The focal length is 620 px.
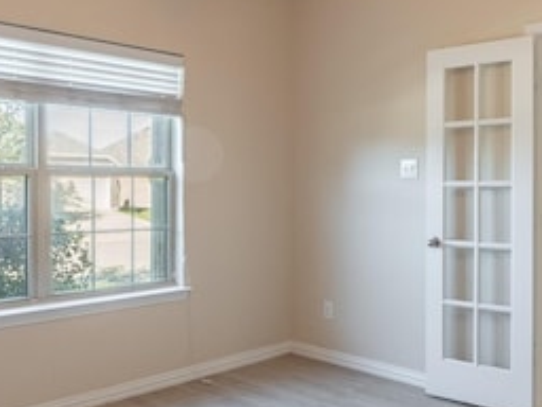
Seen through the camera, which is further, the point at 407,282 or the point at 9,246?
the point at 407,282

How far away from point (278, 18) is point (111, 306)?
2.40 meters

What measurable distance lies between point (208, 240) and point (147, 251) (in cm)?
42

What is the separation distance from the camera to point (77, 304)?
3.56m

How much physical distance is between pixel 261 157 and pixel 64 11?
5.52 ft

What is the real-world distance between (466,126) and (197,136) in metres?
1.70

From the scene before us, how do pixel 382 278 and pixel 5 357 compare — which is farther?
pixel 382 278

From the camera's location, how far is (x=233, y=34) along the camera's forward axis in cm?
432

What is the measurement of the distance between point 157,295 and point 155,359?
1.31ft

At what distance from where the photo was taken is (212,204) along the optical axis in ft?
13.8

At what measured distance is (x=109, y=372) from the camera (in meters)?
3.71

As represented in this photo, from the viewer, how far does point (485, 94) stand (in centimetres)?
358

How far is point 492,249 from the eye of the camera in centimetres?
356

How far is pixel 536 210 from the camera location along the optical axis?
337 cm

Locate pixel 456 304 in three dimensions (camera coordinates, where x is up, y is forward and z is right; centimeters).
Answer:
(-60, 372, 111)

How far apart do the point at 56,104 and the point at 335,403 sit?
2337mm

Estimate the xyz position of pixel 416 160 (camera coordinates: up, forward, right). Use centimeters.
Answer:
(28, 398, 93)

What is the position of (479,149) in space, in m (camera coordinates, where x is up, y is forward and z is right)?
(0.32, 3.61, 1.21)

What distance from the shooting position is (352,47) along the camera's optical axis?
4.32 metres

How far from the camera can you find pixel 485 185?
3.58 metres

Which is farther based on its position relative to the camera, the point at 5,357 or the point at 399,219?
the point at 399,219
